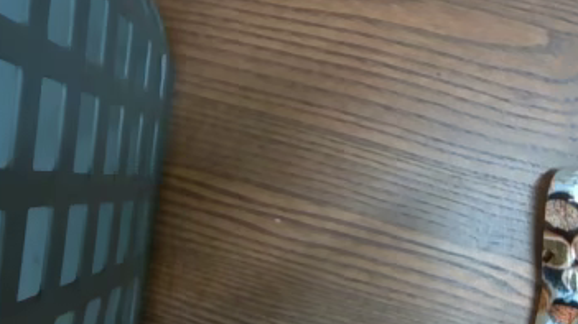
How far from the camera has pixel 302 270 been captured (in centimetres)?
29.1

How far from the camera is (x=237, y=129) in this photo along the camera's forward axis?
302mm

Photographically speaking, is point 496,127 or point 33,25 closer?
point 33,25

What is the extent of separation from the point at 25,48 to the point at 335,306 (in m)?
0.199

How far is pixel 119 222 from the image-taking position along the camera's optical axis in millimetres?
236

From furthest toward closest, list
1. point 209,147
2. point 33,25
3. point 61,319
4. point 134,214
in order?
1. point 209,147
2. point 134,214
3. point 61,319
4. point 33,25

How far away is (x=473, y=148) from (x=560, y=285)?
83 millimetres

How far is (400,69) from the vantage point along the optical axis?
11.39 inches

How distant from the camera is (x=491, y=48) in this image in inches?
11.10

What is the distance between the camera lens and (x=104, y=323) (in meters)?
0.229

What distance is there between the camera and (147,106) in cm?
26.3

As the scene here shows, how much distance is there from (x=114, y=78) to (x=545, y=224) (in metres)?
0.212

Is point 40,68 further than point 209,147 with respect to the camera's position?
No

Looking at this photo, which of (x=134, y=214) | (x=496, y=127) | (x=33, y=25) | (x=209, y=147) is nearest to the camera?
(x=33, y=25)

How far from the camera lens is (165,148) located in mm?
304

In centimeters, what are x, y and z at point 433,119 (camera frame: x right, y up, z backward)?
(7.9, 2.3, -28.4)

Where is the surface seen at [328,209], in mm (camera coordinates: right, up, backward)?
(22, -26, -291)

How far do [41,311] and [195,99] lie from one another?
0.533 ft

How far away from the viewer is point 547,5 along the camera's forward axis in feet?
0.913

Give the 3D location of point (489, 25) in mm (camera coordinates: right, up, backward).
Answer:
(109, 74, -283)

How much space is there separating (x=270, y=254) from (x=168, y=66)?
0.378 ft

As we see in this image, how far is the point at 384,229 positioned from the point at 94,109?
158mm

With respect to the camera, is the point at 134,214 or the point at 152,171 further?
the point at 152,171
